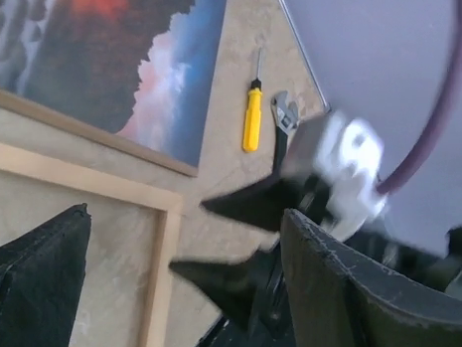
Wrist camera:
Input: Relative to the hand, does the screwdriver located at (255, 93) fall on the left or right?
Output: Right.
Input: How much farther forward along the approach axis is the screwdriver located at (255, 93) than the fingertips?
Output: 0.347 m.
